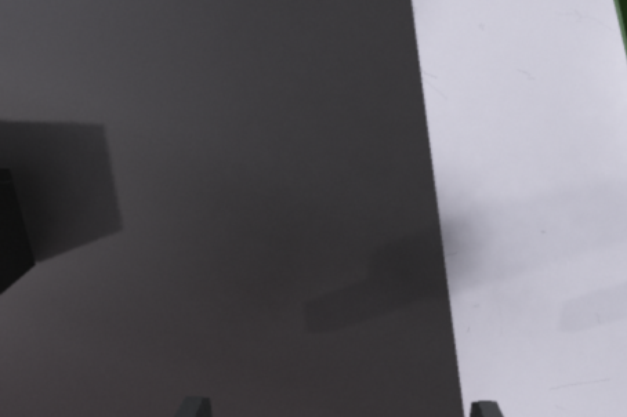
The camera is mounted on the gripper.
[request] Which direction along the image's vertical axis must the gripper shift to point at the spot at (x=116, y=316)?
[reply] For the jaws to point directly at the spot at (x=116, y=316), the camera frame direction is up.
[request] fingertips to the spot at (x=448, y=303) under 10 cm? (yes/no)
[reply] Yes
[request] The spot at (x=116, y=316): still ahead of the fingertips after they advance 1 cm in the direction they face? (yes/no)
[reply] Yes
[request] If the end effector should aim straight at the spot at (x=105, y=129), what in-plane move is needed? (in centimeters)
[reply] In the wrist camera view, aligning the jaws with the spot at (x=105, y=129) takes a move of 6.8 cm to the left and 8.0 cm up.
